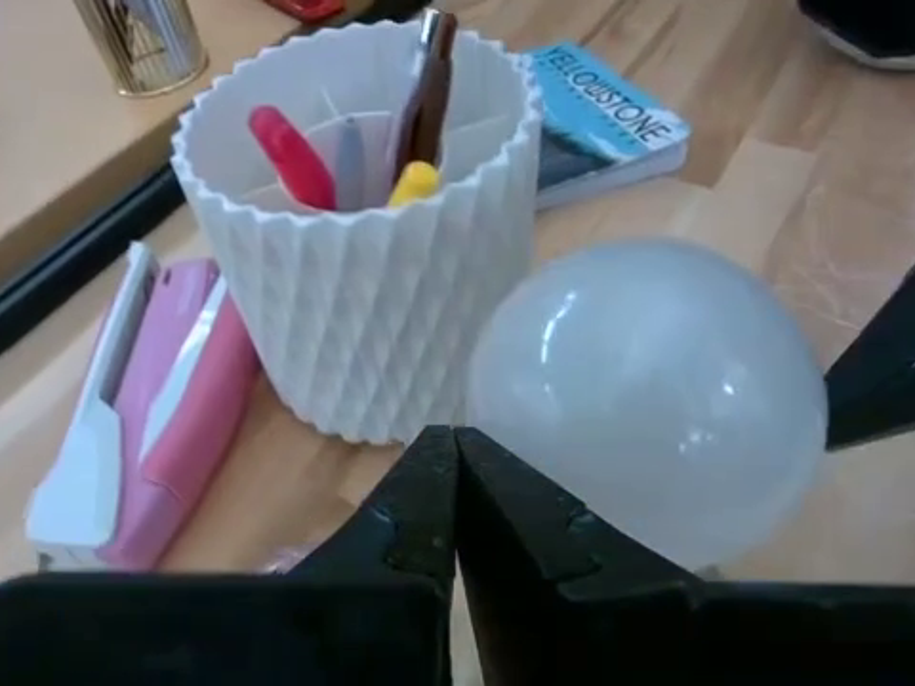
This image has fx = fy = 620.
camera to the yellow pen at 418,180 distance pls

Roughly 6.3 inches.

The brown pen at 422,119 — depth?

Roughly 8.0 inches.

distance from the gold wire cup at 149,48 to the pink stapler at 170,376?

Roughly 13.1 inches.

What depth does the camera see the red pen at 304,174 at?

Roughly 7.3 inches.

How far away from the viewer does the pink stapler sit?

Roughly 9.9 inches.

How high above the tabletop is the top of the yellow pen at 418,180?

Roughly 4.9 inches.

